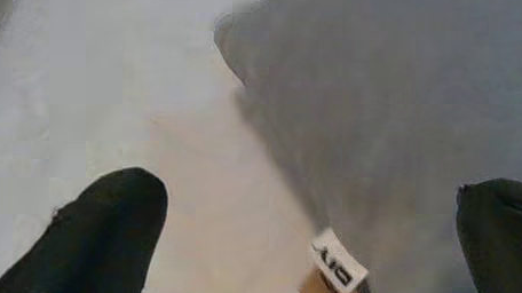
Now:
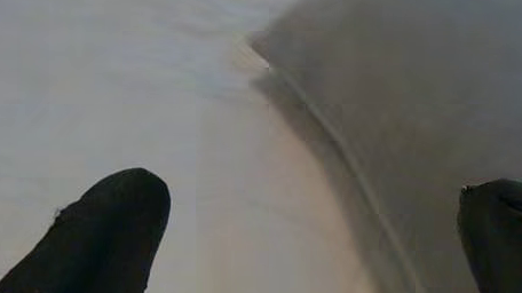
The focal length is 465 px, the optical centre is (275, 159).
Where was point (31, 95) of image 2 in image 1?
[179, 68]
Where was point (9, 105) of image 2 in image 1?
[159, 77]
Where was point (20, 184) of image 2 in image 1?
[161, 156]
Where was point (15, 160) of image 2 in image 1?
[160, 132]
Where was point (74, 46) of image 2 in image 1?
[222, 19]
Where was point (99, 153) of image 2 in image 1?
[235, 131]
